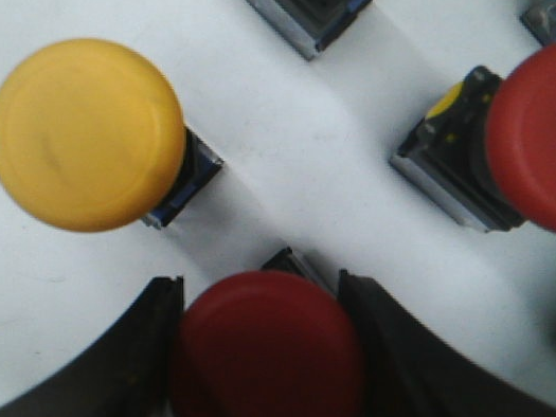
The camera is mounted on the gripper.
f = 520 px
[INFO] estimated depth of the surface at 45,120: 10cm
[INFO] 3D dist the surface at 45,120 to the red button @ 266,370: 6cm
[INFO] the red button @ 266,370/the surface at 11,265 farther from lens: The surface at 11,265
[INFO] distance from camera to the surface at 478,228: 16cm
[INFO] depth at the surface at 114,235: 18cm
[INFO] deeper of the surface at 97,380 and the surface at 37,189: The surface at 37,189
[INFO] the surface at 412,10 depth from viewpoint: 18cm
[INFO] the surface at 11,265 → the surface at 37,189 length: 9cm
